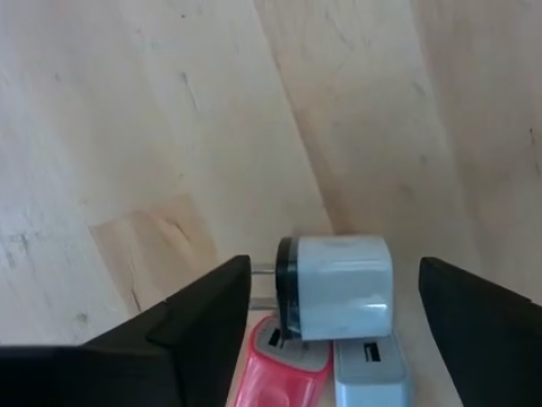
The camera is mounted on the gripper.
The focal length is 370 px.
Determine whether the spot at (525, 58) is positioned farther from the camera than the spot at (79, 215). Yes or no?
No
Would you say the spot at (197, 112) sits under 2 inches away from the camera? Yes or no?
No
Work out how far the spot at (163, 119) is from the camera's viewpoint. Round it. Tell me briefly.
Maybe 5 inches.
